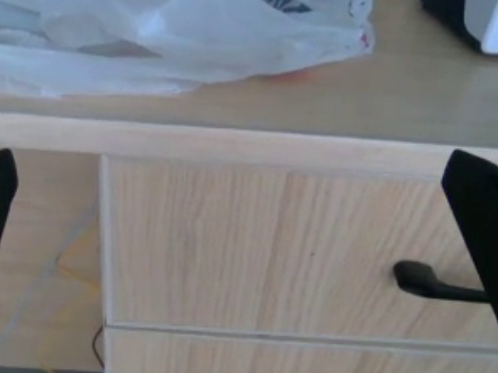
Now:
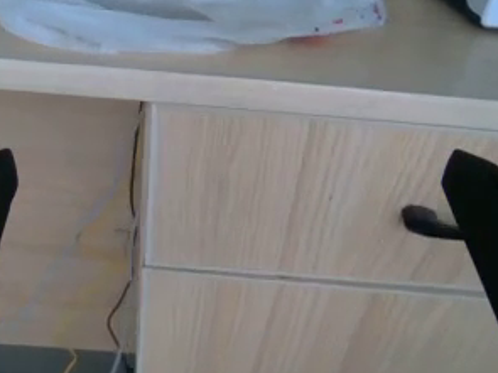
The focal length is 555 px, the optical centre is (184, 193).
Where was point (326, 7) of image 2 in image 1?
[299, 51]
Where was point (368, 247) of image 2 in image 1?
[357, 303]
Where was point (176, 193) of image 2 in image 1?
[137, 249]
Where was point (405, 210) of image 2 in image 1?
[398, 266]
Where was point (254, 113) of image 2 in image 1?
[221, 164]
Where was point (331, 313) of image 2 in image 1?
[317, 370]
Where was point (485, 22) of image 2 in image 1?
[485, 48]
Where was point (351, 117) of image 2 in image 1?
[334, 168]
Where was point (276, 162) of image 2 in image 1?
[248, 216]
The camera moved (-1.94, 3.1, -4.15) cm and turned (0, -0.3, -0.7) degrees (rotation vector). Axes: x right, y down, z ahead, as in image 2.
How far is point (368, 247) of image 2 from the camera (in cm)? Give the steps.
Match in image 1: (357, 303)
Lens distortion: small
Without the rotation = (357, 303) rotated by (0, 0.3, 0.7) degrees = (359, 305)
Disparity in y = 305 - 247 = 58 px
Pixels from centre = 305 - 193 = 112 px
Depth = (focal length * move down - pixels from centre * move ahead) / disparity = (555 * 3.1 - 112 * (-4.15)) / 58 = (1720.5 - (-464.8)) / 58 = 2185.3 / 58 = 37.7 cm
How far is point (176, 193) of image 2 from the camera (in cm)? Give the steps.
Match in image 1: (137, 249)
Lens distortion: small
Without the rotation = (137, 249) rotated by (0, 0.3, 0.7) degrees = (139, 248)
Disparity in y = 248 - 193 = 55 px
Pixels from centre = 248 - 193 = 55 px
Depth = (focal length * move down - pixels from centre * move ahead) / disparity = (555 * 3.1 - 55 * (-4.15)) / 55 = (1720.5 - (-228.25)) / 55 = 1948.75 / 55 = 35.4 cm
